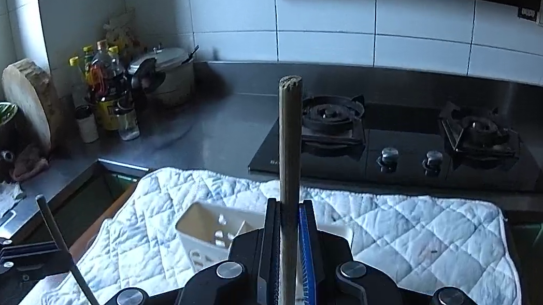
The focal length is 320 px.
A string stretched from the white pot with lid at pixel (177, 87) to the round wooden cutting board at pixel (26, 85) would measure 51.6 centimeters.
